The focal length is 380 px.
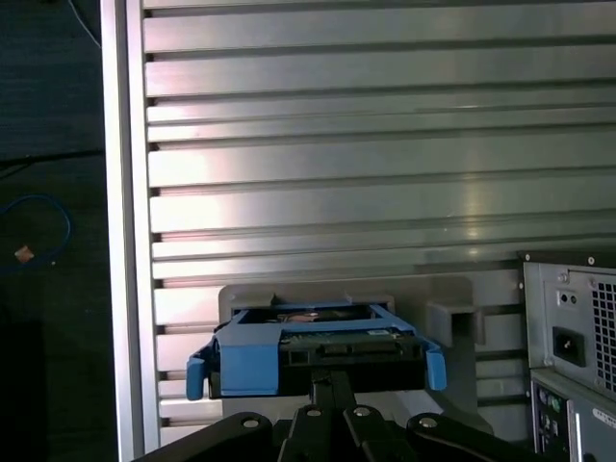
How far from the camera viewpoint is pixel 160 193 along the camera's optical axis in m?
0.33

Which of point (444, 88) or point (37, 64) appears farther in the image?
point (37, 64)

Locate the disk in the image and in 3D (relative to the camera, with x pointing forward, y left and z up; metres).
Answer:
(336,356), at (0.176, -0.013, -0.056)

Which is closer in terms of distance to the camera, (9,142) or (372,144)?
(372,144)

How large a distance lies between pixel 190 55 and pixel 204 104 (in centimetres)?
4.6

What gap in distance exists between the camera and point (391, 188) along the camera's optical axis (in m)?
0.33

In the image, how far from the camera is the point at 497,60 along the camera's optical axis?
0.34m

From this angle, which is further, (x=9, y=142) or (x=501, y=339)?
(x=9, y=142)

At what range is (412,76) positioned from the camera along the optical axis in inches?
13.20

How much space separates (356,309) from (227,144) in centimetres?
17.8

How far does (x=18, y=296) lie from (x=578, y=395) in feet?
4.41

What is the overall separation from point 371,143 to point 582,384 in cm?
24.8

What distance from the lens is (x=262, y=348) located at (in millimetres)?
171

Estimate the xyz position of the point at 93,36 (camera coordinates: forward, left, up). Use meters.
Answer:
(1.147, 0.654, 0.607)

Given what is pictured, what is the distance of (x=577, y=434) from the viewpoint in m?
0.27

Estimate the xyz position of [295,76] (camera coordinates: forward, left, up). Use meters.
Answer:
(0.333, 0.011, 0.139)

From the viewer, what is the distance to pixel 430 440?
0.326 ft

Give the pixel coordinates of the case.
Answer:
[568, 346]

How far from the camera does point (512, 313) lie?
33.5cm
